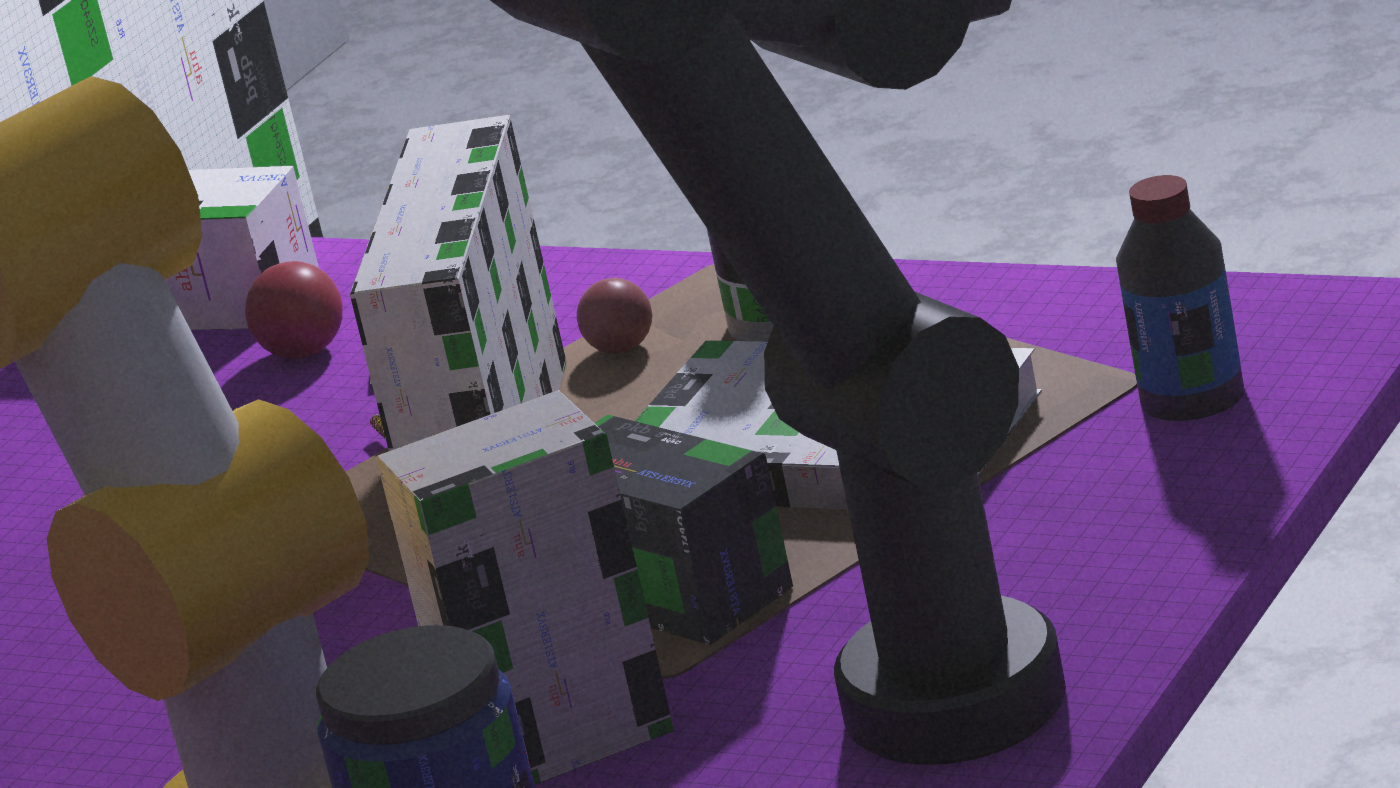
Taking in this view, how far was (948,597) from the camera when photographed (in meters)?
2.186

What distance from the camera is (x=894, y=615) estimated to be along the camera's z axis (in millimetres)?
2196

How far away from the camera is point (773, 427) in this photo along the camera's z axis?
8.169 ft

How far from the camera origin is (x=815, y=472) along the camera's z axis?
8.017ft

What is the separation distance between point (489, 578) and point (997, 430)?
250 mm

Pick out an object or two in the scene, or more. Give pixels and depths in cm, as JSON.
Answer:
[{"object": "bottle", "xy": [1177, 306], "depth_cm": 243.6}, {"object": "ball", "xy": [294, 310], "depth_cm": 271.6}]

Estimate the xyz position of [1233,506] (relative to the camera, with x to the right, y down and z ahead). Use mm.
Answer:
(268, 57, 2372)

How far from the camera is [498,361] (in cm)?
248.9

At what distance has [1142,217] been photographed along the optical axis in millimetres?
2432

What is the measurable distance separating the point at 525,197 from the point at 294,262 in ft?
0.610

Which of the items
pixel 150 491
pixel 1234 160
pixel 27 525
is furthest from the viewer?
pixel 1234 160

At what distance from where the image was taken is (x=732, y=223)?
2074 millimetres

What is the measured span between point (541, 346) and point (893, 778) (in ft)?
1.605

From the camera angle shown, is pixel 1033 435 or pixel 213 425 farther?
pixel 1033 435

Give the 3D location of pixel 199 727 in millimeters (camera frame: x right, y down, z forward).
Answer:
(-230, 154, 2174)

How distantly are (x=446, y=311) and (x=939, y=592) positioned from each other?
1.209ft

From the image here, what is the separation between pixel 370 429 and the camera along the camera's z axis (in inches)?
104.23

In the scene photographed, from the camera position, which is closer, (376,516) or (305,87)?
(376,516)
